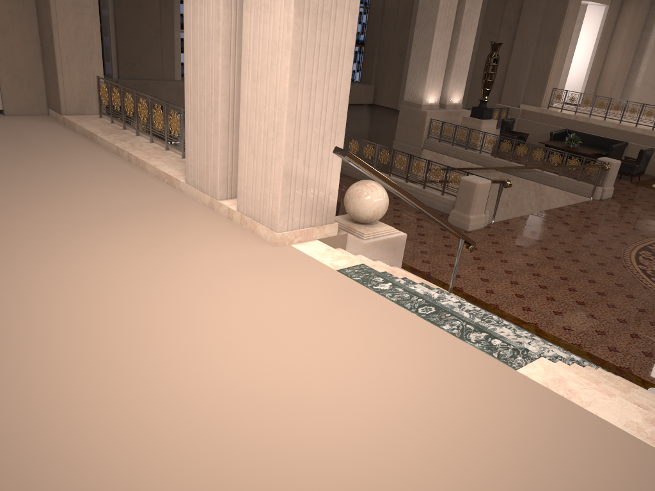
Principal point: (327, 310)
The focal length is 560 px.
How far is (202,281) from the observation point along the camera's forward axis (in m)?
4.38

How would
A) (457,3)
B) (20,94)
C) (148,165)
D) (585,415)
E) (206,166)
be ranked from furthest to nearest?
1. (457,3)
2. (20,94)
3. (148,165)
4. (206,166)
5. (585,415)

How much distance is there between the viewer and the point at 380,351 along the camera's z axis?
12.2ft

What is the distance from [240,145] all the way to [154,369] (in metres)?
2.76

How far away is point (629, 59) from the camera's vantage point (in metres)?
20.1

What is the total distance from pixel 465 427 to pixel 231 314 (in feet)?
5.83

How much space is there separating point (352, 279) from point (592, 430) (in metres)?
2.21

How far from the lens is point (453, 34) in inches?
595

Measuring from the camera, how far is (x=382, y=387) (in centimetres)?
336

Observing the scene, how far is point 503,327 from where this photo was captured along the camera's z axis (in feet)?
15.8

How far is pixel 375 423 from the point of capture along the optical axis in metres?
3.05

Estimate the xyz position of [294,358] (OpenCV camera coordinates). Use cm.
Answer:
(-21, 31, 354)

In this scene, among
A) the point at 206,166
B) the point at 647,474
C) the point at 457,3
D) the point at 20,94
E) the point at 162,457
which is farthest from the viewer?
the point at 457,3

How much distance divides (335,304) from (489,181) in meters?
5.92

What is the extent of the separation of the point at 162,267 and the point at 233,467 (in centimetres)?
234

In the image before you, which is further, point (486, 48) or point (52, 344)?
point (486, 48)

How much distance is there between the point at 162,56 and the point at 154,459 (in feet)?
55.4

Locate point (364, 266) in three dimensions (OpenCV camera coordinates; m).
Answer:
(0.33, -0.38, 4.99)

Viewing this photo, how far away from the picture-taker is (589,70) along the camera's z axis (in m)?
20.1

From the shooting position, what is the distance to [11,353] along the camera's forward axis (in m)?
3.27

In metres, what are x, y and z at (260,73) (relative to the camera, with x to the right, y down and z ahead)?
(-0.57, -2.02, 4.82)

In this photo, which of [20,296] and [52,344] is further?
[20,296]
